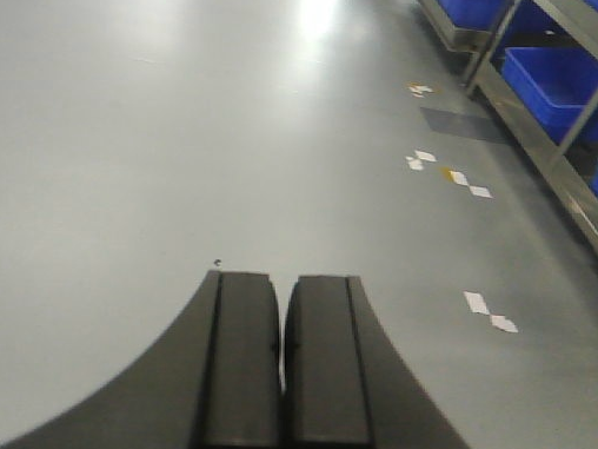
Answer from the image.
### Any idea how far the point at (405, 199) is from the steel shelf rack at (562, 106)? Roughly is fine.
About 0.7 m

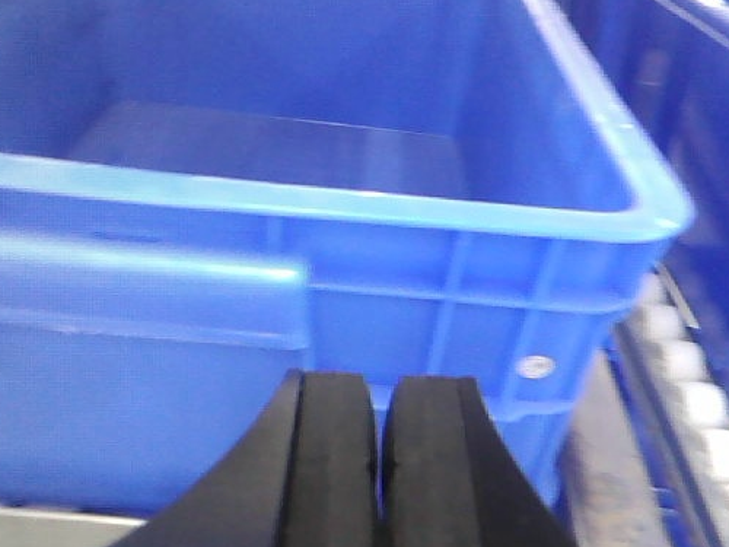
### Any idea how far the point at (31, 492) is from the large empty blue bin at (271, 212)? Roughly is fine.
About 0.2 m

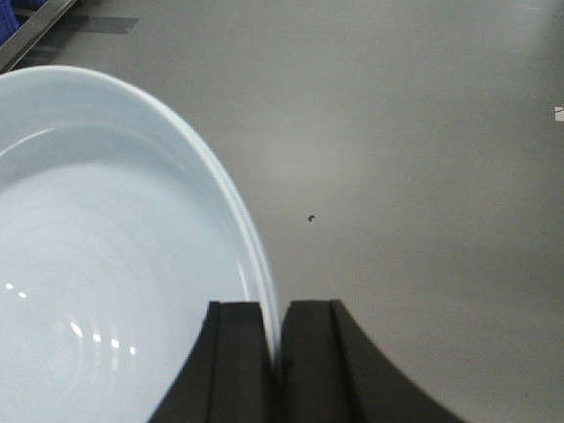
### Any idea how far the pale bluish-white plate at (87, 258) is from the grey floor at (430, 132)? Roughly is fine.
About 1.5 m

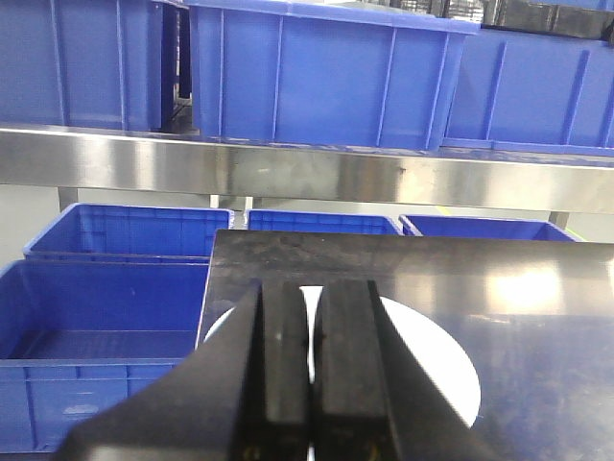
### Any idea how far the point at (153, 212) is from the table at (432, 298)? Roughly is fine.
About 0.9 m

